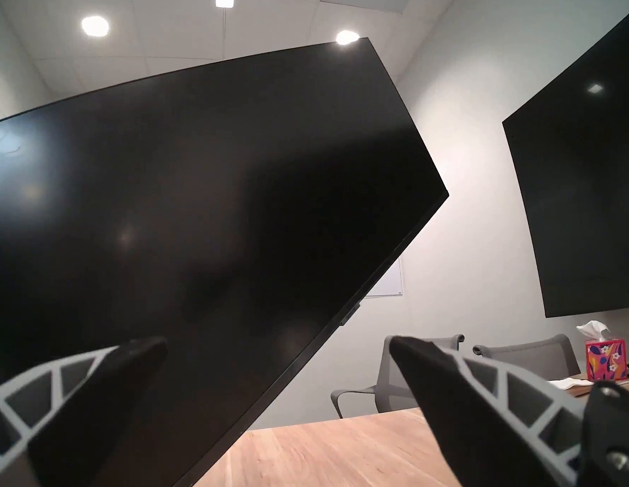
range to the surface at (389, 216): 558 millimeters
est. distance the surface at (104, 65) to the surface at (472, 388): 3235 millimeters
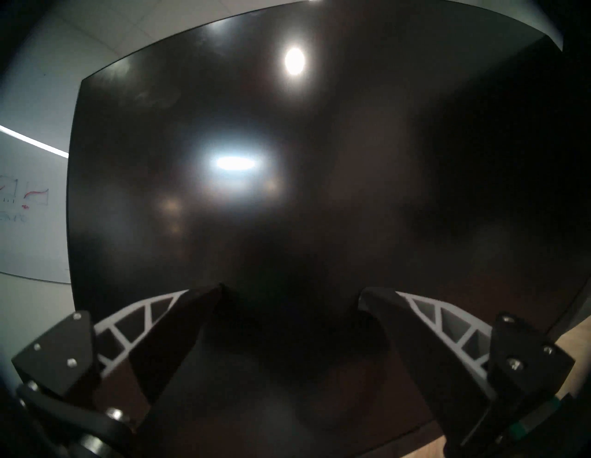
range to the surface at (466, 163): 128 millimeters
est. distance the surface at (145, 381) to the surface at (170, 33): 2273 millimeters
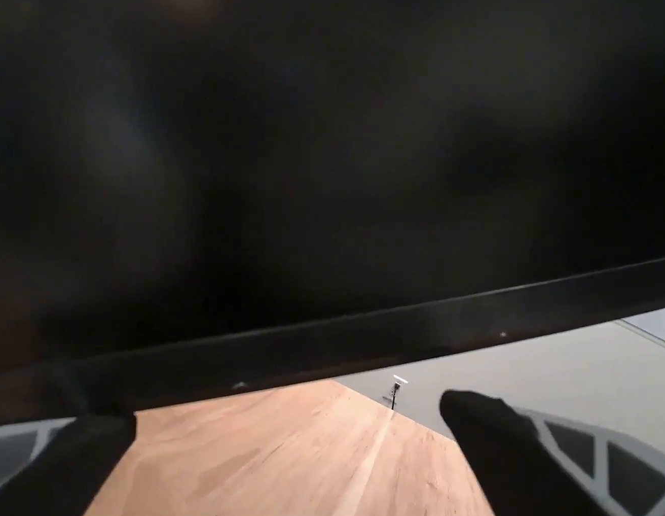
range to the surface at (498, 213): 105 millimeters
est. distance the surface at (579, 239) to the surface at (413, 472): 362 millimeters
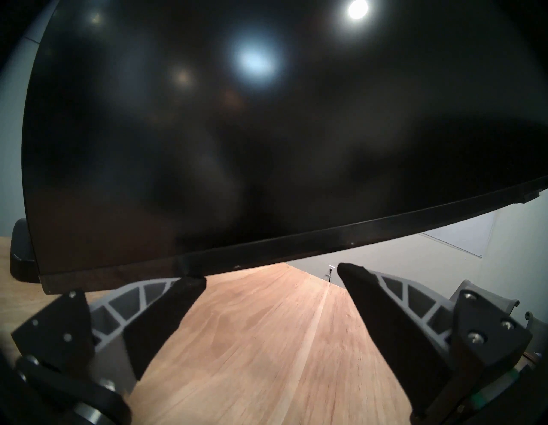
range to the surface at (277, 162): 101 millimeters
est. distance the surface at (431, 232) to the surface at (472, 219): 489 millimeters
